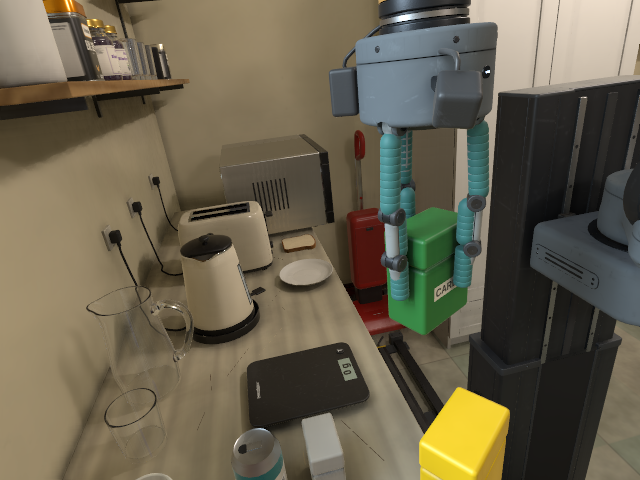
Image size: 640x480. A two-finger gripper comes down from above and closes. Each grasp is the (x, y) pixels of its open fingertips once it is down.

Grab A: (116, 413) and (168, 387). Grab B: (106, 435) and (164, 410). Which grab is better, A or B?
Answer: B

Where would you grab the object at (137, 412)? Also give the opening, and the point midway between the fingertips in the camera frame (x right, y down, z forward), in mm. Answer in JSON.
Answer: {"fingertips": [[107, 435], [163, 405]], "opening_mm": 90, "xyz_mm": [-306, 300, 651]}

